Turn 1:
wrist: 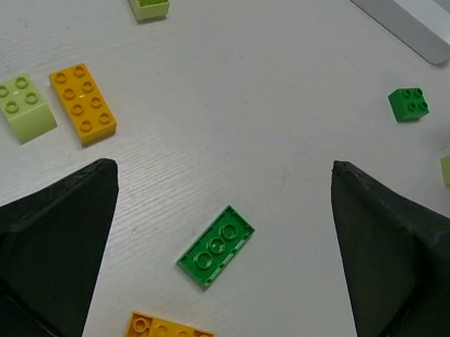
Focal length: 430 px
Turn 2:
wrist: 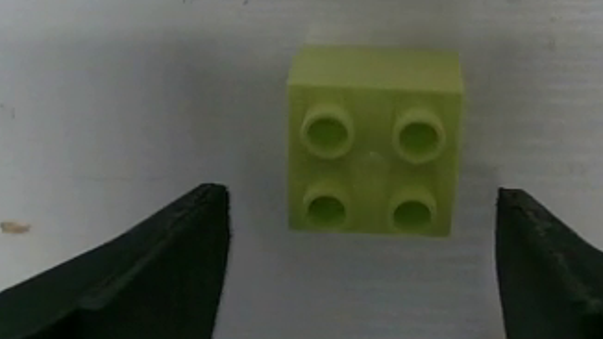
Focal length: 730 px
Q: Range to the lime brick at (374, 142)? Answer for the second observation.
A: ~130 mm
